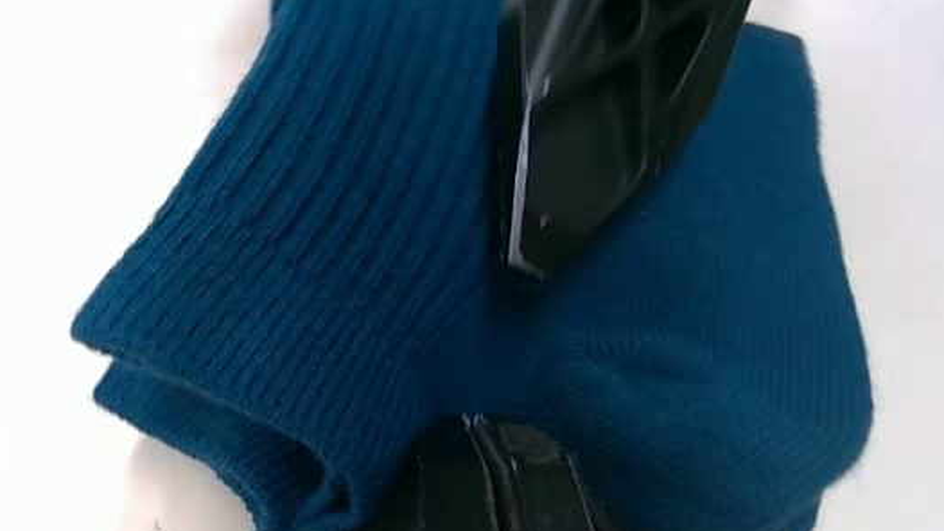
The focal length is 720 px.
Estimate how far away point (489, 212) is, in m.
0.092
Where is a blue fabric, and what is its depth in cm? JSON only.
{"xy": [309, 305], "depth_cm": 8.2}
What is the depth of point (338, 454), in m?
0.078
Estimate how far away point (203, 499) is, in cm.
11.2
